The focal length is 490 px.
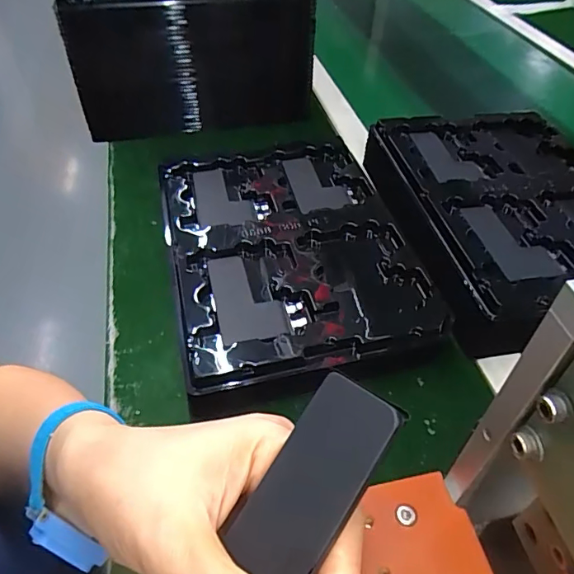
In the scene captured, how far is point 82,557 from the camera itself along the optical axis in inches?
8.86

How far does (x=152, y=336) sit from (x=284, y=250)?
0.455 feet

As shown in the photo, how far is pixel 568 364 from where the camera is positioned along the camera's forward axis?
14.6 cm

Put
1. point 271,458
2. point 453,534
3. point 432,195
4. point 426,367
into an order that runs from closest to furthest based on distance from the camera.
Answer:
1. point 271,458
2. point 453,534
3. point 426,367
4. point 432,195

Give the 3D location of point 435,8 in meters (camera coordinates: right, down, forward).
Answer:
(0.320, -0.603, 1.027)

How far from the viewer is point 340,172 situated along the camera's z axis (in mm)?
512

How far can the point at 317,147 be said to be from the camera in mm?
548

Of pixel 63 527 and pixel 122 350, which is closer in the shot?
pixel 63 527

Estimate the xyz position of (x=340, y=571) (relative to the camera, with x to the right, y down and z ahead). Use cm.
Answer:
(1.6, 8.4, 14.7)

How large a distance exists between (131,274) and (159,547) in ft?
1.178

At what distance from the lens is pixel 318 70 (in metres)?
0.831

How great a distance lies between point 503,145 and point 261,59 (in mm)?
345

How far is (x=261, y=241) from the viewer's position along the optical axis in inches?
17.64

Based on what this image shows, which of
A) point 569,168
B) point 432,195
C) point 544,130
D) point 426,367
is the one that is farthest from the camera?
point 544,130

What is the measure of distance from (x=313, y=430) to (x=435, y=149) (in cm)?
45.2

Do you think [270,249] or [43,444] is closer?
[43,444]

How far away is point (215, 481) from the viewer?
0.563 ft

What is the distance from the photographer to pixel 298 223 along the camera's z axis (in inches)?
17.98

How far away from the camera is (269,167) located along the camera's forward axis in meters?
0.532

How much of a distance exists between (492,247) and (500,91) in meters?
0.468

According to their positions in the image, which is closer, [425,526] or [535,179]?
[425,526]

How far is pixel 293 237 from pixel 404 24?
68.8 cm

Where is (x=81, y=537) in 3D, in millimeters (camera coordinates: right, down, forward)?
(-94, 114, 227)
